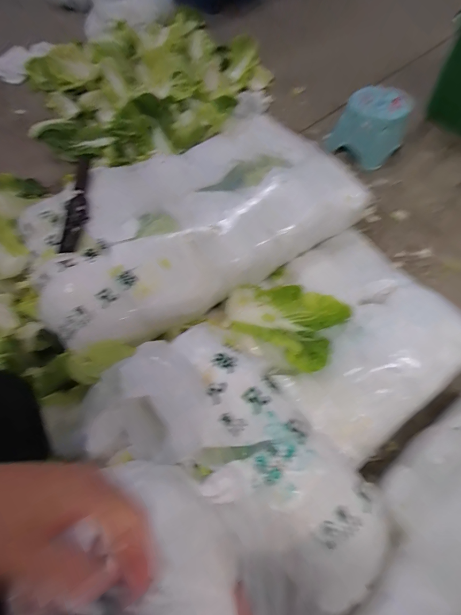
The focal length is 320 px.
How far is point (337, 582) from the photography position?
445mm

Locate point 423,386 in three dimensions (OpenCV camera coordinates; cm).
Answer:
(41.5, 17.0, 69.8)

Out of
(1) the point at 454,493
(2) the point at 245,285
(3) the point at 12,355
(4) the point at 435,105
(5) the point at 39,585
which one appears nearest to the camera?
(5) the point at 39,585

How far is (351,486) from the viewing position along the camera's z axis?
0.48 m

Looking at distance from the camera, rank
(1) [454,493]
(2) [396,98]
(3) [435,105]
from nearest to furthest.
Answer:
(1) [454,493]
(2) [396,98]
(3) [435,105]

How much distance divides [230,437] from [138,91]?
1.17 metres

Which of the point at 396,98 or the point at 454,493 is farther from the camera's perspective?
the point at 396,98

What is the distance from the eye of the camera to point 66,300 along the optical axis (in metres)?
0.63

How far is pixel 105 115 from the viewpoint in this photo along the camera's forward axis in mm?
1201

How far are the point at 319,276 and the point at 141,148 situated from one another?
83.9 cm

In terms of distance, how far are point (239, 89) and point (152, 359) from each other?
129.8cm

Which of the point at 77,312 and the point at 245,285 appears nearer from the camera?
the point at 77,312

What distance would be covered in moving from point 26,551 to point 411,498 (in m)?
0.63

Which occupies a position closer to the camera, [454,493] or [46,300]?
[454,493]

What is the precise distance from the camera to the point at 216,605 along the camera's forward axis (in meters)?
0.43

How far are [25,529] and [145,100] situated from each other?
4.133 feet

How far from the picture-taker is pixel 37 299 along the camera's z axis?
663mm

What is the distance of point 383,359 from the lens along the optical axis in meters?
0.72

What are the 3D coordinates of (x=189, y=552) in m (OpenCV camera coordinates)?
(-0.057, 0.336, 0.445)

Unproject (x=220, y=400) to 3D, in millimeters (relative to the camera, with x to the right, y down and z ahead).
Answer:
(-17, 147, 515)

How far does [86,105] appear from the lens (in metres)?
1.15

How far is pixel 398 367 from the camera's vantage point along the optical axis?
710 mm

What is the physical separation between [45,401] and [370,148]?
124.1 centimetres
